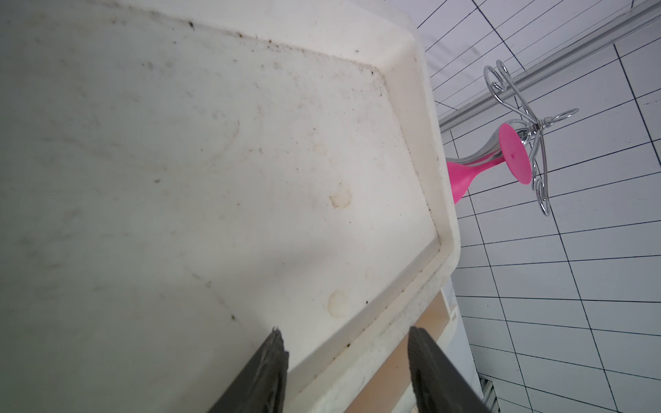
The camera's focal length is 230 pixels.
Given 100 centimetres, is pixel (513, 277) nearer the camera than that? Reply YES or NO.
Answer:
YES
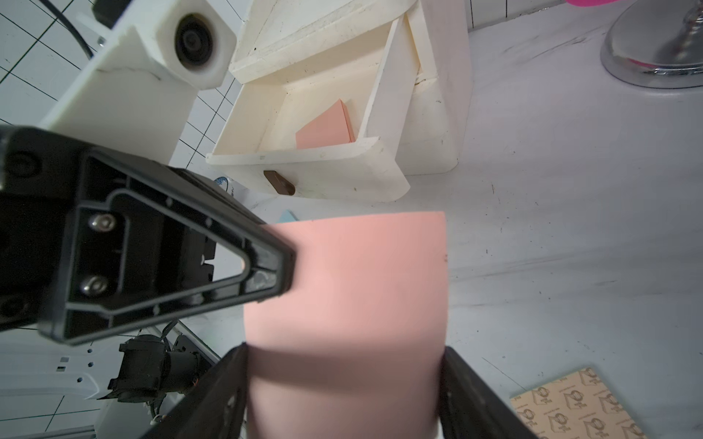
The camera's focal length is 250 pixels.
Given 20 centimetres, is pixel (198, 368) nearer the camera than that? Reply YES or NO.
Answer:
NO
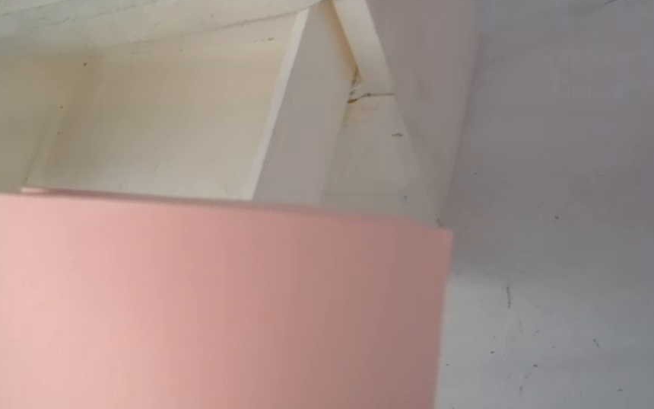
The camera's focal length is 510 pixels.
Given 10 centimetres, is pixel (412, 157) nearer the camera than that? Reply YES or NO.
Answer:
NO
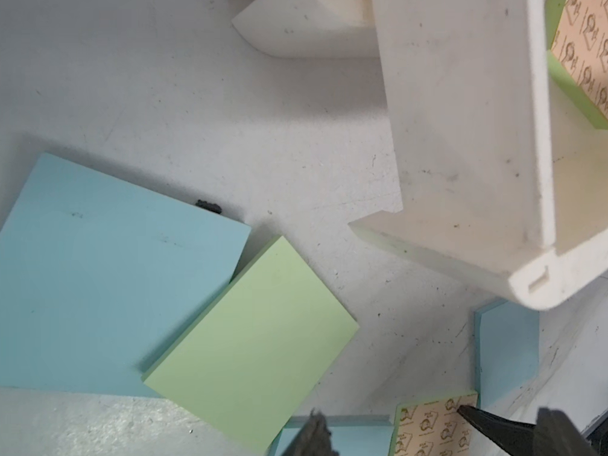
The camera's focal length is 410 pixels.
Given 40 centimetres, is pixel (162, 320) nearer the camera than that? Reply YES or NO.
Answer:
YES
